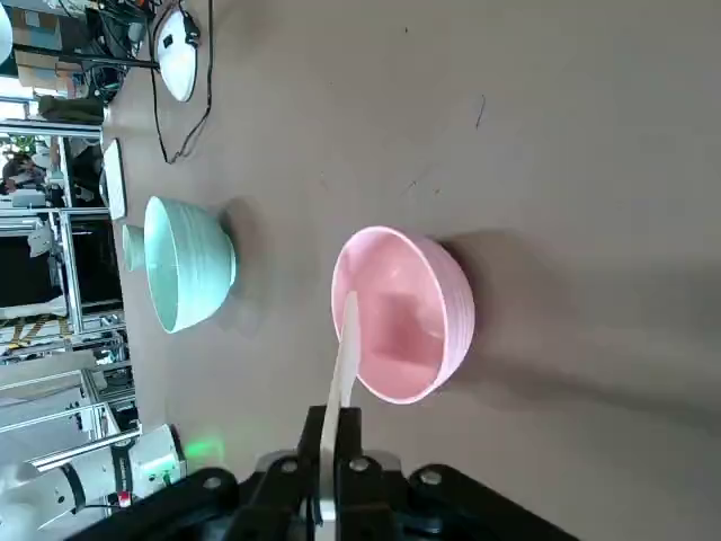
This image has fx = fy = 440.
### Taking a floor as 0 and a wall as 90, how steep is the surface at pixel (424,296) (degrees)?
3°.

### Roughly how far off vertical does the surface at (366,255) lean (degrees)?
23°.

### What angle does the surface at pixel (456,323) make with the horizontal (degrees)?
75°.

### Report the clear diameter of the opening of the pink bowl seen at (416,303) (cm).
11cm.

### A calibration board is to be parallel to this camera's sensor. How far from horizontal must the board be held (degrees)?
54°.

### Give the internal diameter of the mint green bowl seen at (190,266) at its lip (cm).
19cm.

